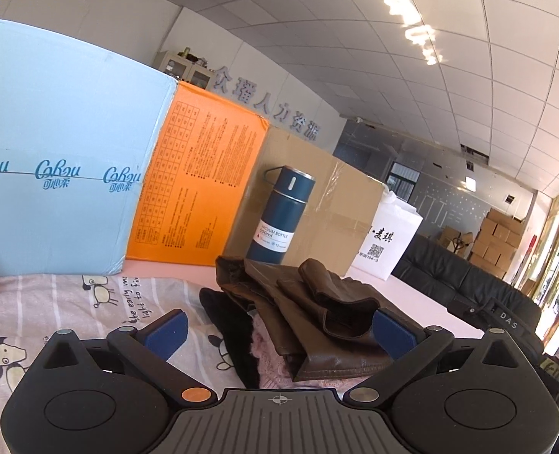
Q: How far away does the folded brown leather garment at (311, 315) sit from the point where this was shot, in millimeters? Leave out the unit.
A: 269
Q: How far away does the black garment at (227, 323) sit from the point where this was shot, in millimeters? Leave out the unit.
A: 327
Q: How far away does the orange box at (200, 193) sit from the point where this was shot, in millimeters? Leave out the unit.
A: 456
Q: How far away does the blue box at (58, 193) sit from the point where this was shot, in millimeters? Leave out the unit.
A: 239
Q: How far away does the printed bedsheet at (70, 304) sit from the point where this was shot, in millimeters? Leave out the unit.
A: 243
